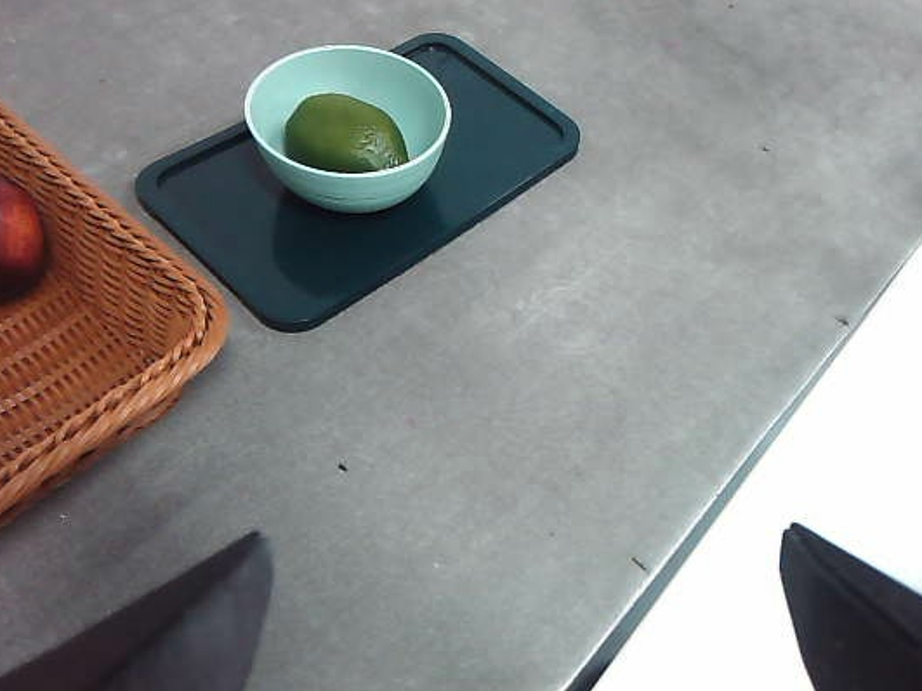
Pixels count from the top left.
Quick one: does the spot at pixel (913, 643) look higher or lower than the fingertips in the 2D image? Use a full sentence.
The spot at pixel (913, 643) is lower in the 2D image.

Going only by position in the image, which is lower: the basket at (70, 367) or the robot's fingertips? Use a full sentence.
The robot's fingertips are lower in the image.

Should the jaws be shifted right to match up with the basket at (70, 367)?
Nope

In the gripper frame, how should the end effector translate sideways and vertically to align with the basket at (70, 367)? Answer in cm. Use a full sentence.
In the gripper's frame, pointing the fingers straight at the basket at (70, 367) calls for a shift of 23.9 cm left and 7.7 cm down.

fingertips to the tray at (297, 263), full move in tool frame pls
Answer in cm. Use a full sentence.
In the end effector's own frame, reaching the tray at (297, 263) takes a move of 14.1 cm left, 4.1 cm down and 36.2 cm forward.

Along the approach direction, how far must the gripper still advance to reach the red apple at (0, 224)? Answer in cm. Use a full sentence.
The remaining forward travel before the fingers are even with the red apple at (0, 224) is 28.7 cm.

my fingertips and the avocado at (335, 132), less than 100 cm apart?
Yep

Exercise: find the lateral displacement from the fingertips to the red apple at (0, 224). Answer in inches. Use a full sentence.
The side-to-side move that centers the gripper on the red apple at (0, 224) is 10.4 in left.

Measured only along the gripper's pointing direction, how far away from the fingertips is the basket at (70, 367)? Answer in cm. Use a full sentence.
The gripper's remaining advance to be level with the basket at (70, 367) is 28.0 cm.

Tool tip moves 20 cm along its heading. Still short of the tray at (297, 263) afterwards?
Yep

